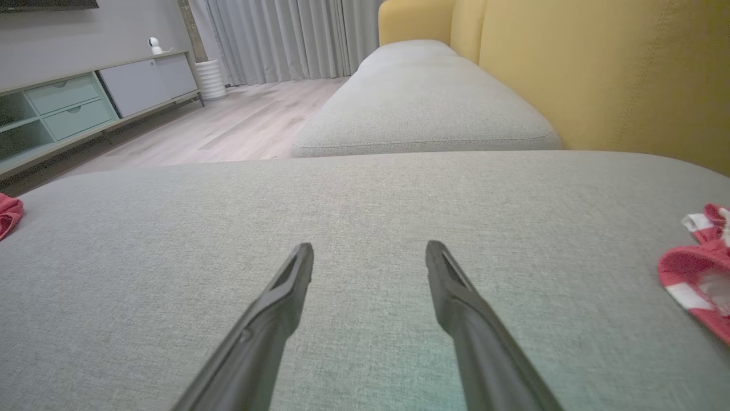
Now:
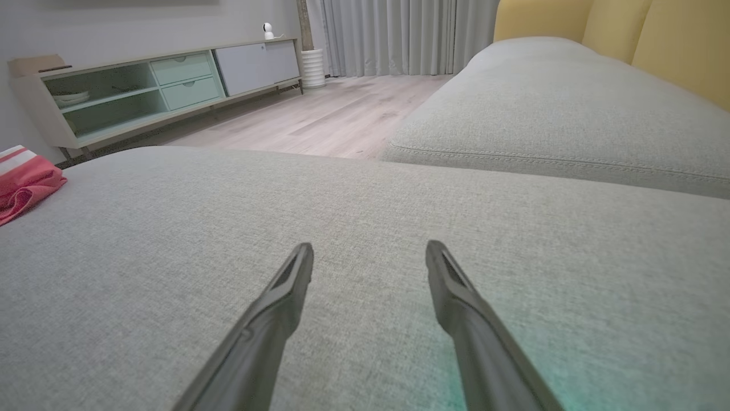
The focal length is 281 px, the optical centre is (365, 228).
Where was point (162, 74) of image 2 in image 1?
[41, 102]
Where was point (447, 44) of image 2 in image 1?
[341, 49]
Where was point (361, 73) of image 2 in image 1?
[263, 80]
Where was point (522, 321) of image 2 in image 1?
[346, 209]
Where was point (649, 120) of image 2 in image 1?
[460, 109]
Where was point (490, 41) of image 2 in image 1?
[377, 44]
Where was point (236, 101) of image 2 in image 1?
[130, 122]
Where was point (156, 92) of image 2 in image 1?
[37, 123]
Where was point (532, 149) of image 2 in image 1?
[390, 138]
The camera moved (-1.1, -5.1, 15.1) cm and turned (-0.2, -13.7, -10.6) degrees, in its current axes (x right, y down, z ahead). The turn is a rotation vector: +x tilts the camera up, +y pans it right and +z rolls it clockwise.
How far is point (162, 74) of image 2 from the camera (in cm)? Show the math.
Match in image 1: (41, 102)
Lens distortion: too large to triangulate
Depth by eye ≈ 167.2 cm
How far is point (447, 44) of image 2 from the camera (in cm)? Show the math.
Match in image 1: (341, 49)
Lens distortion: small
Without the rotation = (341, 49) rotated by (0.2, 13.7, 10.6) degrees = (443, 48)
Disparity in x = 443 − 447 = -4 px, too small to triangulate
Depth by eye ≈ 299.2 cm
